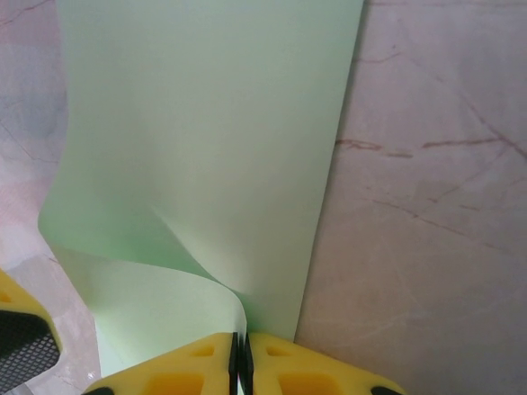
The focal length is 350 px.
Input: You're trying to reach the paper at (180, 213). Move left or right? Tell me briefly.
Output: Left, I think.
Input: What advance is still needed to bring the fingertips level with the paper at (180, 213)? Tell me briefly.
Output: Estimated 19 mm.
Input: In this wrist-cam shot, should you move up or down to point straight at the paper at (180, 213)? Tell me briefly.
Output: Up.
